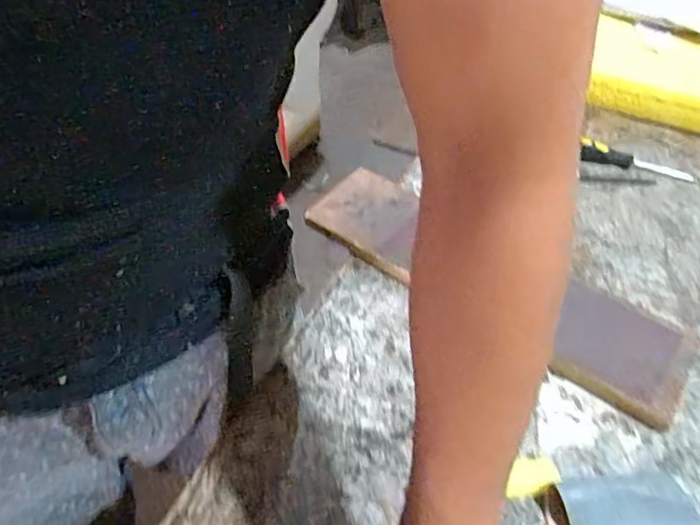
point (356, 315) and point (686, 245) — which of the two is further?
point (686, 245)

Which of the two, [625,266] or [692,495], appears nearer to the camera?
[692,495]

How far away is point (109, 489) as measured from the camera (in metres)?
0.530

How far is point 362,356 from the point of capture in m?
0.547

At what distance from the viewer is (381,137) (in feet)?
5.912

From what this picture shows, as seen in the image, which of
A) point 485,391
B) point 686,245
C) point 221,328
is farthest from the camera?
point 686,245

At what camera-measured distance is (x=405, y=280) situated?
611mm

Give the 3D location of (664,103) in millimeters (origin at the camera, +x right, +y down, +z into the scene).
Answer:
(470, -240, 810)

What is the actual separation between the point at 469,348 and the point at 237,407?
0.925 ft

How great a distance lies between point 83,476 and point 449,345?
1.146 ft

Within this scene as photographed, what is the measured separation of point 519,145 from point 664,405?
0.380 metres

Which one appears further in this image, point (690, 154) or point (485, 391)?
point (690, 154)

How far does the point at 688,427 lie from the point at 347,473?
0.308m

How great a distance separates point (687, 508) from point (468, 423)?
11.48 inches

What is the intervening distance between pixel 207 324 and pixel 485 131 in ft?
0.774

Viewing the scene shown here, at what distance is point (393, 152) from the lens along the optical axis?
178.8 centimetres

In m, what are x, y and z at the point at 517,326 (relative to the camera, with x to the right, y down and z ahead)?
(0.081, 0.030, 0.270)

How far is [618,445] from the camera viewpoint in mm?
498

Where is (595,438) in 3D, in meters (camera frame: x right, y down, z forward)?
(0.218, 0.154, 0.503)

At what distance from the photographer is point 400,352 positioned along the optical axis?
1.807 ft

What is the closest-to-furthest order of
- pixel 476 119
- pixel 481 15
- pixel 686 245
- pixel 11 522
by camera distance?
pixel 481 15 → pixel 476 119 → pixel 11 522 → pixel 686 245

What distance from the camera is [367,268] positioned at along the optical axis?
621 millimetres

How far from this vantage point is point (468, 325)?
0.942ft
